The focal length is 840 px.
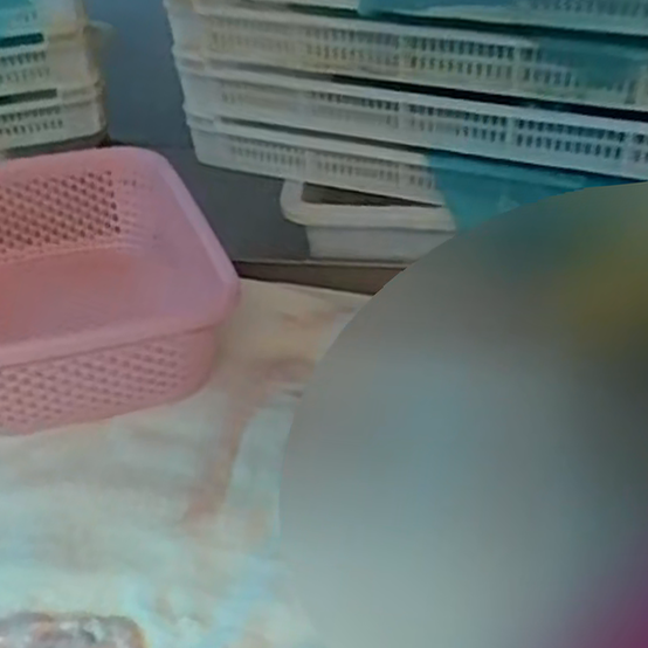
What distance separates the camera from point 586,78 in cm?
70.0

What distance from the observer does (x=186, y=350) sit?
0.635 metres

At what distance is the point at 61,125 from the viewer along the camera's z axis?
97.3cm

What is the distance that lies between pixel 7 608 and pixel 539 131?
57.2 centimetres

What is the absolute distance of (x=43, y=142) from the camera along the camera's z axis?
3.230ft

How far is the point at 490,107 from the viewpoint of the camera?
0.752m

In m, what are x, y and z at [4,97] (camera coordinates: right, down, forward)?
(-0.354, -0.247, 0.934)

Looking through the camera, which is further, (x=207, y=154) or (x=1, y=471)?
(x=207, y=154)

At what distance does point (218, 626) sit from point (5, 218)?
1.649 feet

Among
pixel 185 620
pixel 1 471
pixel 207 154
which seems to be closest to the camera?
pixel 185 620

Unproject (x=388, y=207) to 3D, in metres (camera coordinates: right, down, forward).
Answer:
(0.062, -0.112, 0.841)

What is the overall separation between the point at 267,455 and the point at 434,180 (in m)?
0.332

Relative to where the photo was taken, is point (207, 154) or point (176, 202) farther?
point (207, 154)

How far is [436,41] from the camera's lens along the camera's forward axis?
28.79 inches

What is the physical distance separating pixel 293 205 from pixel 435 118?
0.536ft

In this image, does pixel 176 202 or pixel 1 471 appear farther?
pixel 176 202

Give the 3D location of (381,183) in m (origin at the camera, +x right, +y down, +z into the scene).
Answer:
(0.055, -0.136, 0.845)

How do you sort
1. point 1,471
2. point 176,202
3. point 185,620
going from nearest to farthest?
point 185,620 < point 1,471 < point 176,202

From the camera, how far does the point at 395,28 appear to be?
0.731 m

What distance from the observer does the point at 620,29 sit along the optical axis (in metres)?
0.668

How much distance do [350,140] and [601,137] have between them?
0.231 meters

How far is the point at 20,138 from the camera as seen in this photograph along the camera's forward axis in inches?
38.28

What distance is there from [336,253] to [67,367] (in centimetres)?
35.7
